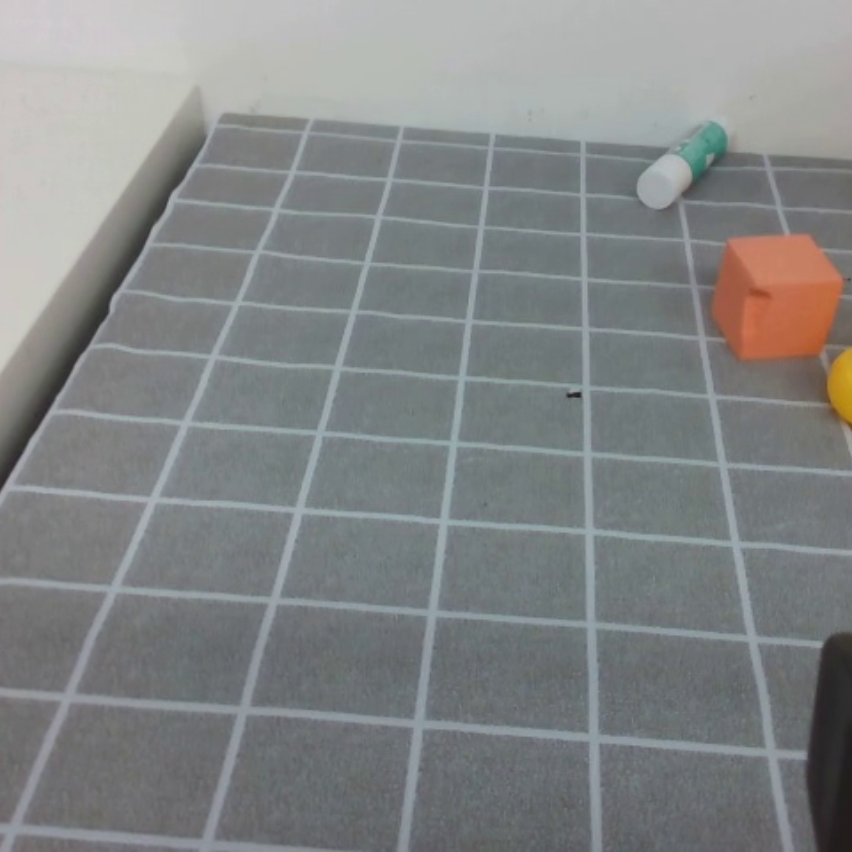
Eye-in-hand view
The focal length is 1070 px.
the orange block located at x=778, y=283 physical width: 2.1 inches
range to the orange block located at x=778, y=283: 16.6 inches
